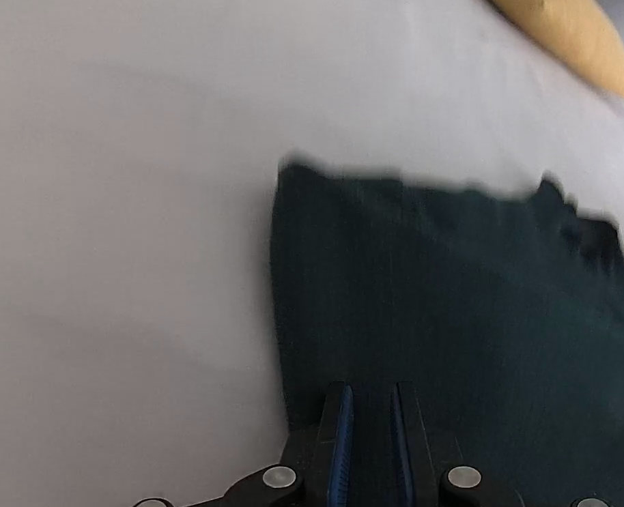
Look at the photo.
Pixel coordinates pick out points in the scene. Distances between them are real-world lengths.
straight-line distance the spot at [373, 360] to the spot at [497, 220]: 5.6 inches.
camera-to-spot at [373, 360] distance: 5.9 inches.
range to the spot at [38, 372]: 4.2 inches.
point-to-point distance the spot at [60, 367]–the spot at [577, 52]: 31.5 inches.
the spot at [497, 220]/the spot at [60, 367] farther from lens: The spot at [497, 220].
